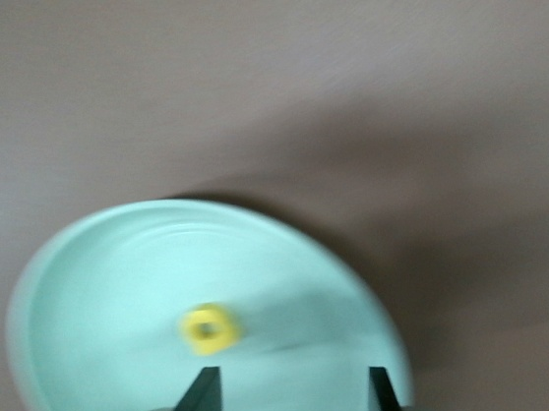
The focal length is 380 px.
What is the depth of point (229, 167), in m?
0.175
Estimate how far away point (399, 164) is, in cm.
16.7
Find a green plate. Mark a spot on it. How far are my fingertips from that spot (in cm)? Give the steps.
Where the fingertips would meet: at (293, 384), depth: about 16.4 cm
Green plate: at (89, 266), depth: about 18.9 cm
Forward = object depth - fingertip depth = 18.9 - 16.4 = 2.5 cm
Right of the fingertips: about -10.4 cm
Down from the fingertips: about -4.9 cm
Distance = sqrt(forward^2 + right^2 + down^2) = sqrt(2.5^2 + (-10.4)^2 + (-4.9)^2) = 11.8 cm
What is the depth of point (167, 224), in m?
0.177
